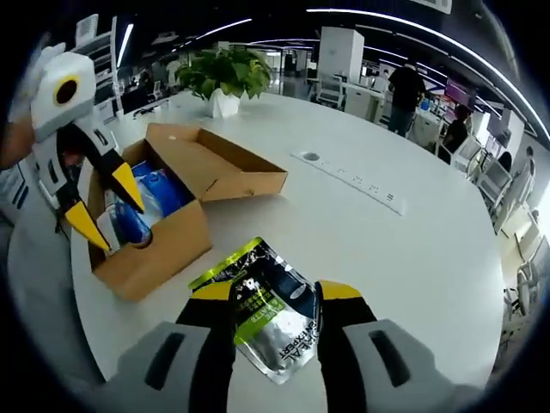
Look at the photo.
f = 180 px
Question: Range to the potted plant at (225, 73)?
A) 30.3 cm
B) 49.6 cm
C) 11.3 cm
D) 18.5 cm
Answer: B)

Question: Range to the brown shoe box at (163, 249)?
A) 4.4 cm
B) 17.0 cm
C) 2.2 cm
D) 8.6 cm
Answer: B)

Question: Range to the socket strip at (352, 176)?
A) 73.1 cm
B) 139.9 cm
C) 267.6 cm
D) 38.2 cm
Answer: D)

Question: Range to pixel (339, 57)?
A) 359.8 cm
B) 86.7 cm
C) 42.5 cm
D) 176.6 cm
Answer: A)

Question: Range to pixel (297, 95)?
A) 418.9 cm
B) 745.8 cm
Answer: A)

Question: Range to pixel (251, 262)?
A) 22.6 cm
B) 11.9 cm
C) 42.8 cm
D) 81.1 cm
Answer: A)

